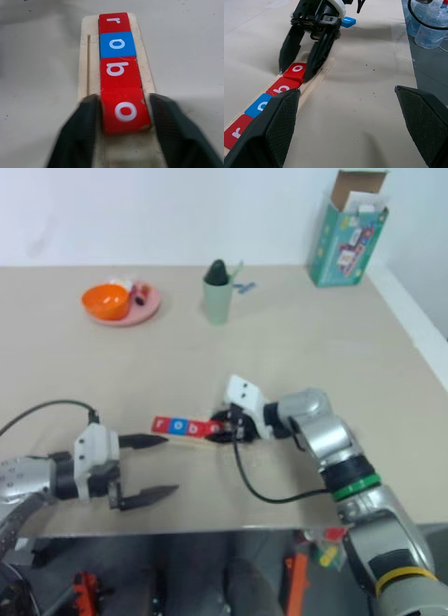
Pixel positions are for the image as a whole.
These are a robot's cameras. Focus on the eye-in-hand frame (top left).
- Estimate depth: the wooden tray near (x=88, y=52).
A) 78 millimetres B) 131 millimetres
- B
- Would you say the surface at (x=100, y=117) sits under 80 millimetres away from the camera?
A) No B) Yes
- A
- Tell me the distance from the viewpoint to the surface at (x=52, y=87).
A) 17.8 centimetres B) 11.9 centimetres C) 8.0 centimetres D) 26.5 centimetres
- B
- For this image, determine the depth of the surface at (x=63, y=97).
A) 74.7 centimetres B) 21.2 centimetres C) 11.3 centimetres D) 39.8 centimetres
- C
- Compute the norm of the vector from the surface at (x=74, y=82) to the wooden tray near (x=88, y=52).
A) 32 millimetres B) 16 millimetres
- A
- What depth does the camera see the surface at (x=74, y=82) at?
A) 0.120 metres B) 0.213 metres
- A
